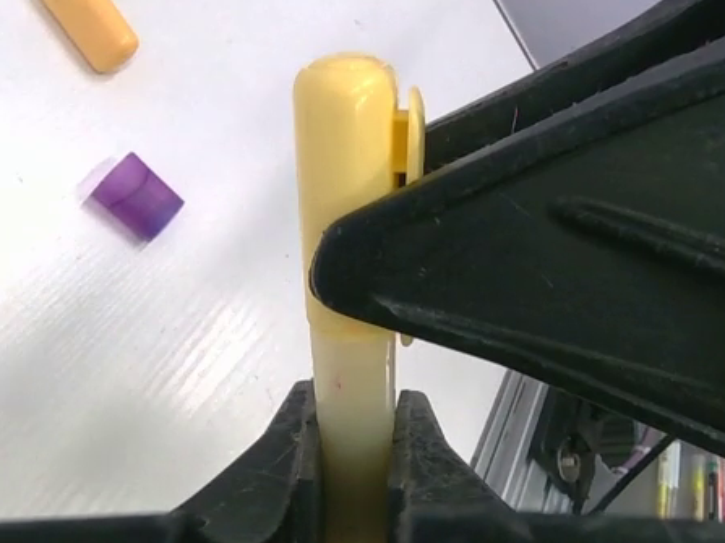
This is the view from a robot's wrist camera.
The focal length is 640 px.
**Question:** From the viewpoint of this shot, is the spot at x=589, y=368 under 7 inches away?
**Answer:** yes

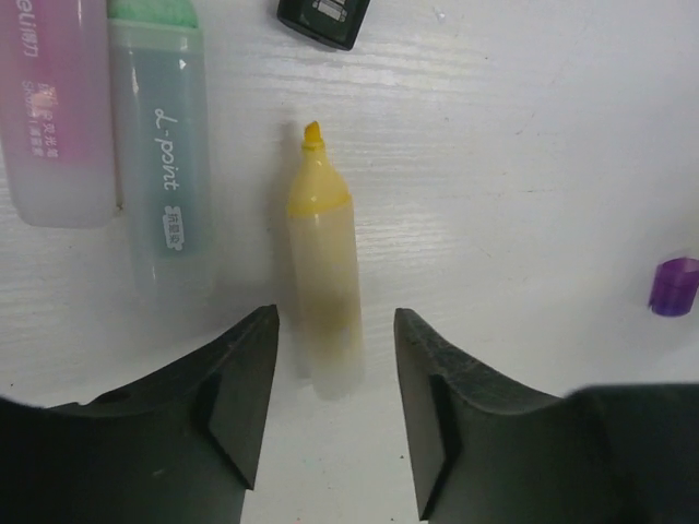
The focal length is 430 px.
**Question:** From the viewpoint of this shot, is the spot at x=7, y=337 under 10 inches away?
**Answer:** yes

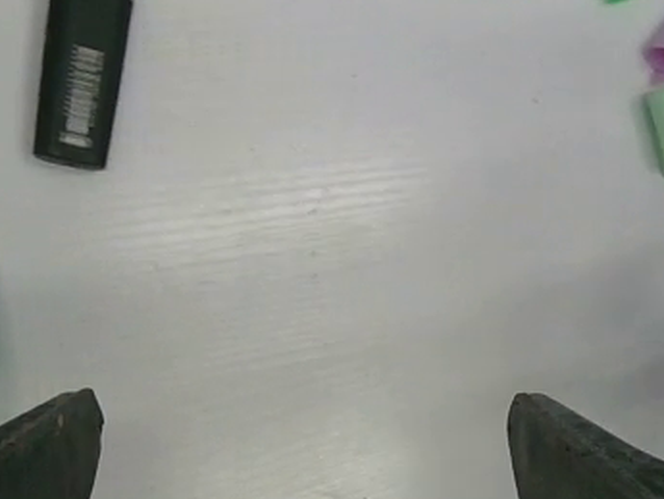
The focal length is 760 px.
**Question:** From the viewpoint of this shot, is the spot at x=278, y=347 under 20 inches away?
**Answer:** yes

